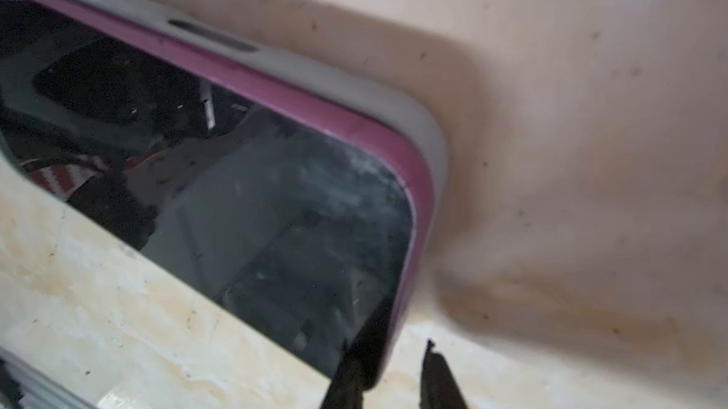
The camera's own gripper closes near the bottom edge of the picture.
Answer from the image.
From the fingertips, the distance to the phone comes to 5.7 cm.
